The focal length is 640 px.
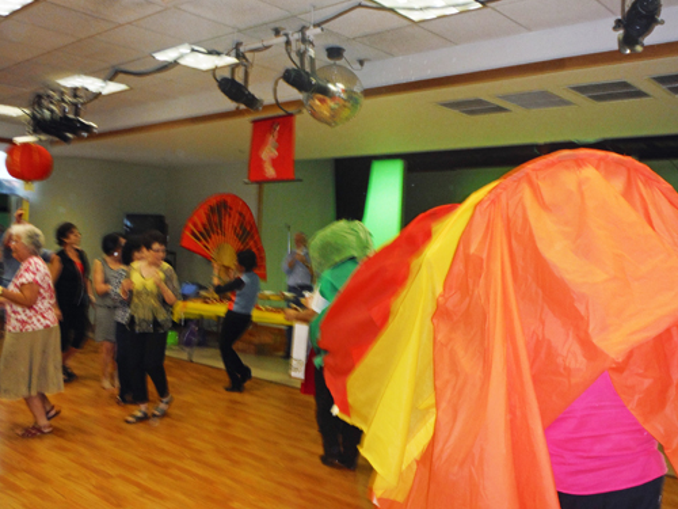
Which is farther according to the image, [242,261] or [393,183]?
[393,183]

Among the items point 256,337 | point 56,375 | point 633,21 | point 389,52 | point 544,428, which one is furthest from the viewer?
point 256,337

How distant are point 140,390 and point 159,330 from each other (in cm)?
48

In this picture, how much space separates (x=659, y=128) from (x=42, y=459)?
18.4 feet

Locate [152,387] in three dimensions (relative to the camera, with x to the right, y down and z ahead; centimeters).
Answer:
(-170, 121, 577)

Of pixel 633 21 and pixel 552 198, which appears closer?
pixel 552 198

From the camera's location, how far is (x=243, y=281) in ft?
18.2

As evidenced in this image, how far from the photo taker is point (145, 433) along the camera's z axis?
14.2 ft

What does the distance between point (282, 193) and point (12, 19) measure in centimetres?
519

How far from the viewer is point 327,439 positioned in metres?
3.91

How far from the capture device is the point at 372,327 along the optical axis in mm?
2227

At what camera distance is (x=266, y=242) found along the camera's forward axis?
967 centimetres

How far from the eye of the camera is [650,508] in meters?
1.34

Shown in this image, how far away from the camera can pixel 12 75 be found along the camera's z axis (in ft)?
21.0

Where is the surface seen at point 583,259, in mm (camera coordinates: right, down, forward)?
(486, 11, 1270)

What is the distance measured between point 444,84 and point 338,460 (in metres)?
2.89

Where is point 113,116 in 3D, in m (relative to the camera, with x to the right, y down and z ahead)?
(-2.89, -1.77, 8.21)

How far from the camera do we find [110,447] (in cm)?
399

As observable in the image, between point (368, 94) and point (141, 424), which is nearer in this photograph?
point (141, 424)

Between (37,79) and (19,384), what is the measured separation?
12.7 ft

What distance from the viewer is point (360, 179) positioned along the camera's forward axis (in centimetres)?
902

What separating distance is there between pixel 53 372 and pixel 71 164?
22.9 ft

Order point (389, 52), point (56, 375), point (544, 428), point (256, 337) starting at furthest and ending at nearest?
point (256, 337)
point (389, 52)
point (56, 375)
point (544, 428)
